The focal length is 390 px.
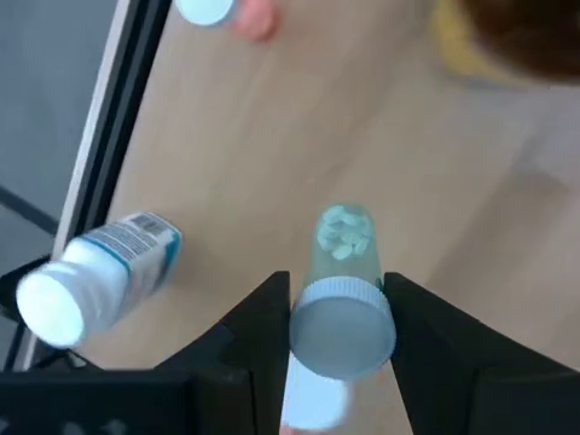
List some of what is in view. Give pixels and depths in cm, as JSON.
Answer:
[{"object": "blue label", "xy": [144, 253], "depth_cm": 21.9}]

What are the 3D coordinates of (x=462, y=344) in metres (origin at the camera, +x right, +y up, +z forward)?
(0.029, -0.021, 0.065)

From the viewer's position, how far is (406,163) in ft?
0.671

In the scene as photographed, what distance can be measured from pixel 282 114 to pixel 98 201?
16.3cm

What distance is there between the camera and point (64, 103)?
1.176 metres

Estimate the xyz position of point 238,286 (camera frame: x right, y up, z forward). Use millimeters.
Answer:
(-33, -45, 253)

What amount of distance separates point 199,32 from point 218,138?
0.187ft

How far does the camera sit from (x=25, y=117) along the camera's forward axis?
1.230 m

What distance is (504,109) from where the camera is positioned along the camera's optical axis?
0.185 m

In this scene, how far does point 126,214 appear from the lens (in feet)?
0.849

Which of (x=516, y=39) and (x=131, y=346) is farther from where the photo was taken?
(x=131, y=346)

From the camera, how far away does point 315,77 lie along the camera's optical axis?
0.204m

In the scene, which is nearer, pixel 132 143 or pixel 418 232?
pixel 418 232

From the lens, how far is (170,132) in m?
0.234

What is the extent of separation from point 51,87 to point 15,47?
0.505 ft

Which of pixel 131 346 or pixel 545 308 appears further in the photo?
pixel 131 346

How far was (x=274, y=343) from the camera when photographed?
0.074 metres

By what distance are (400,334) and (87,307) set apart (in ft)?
0.513
